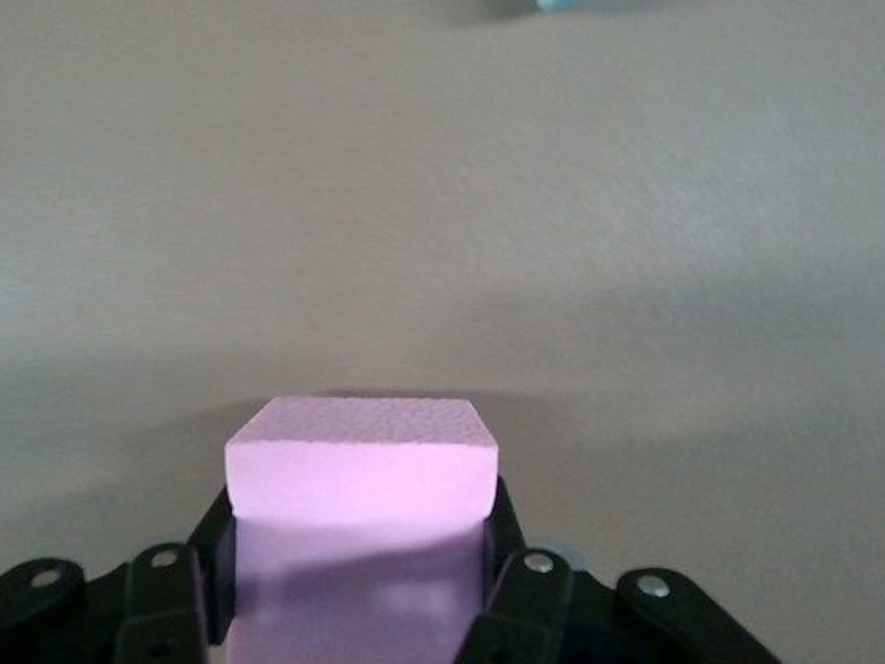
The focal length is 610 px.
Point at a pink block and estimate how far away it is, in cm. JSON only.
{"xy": [363, 497], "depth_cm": 12.7}
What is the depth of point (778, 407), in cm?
21.7
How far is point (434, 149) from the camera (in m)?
0.211
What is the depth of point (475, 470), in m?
0.128
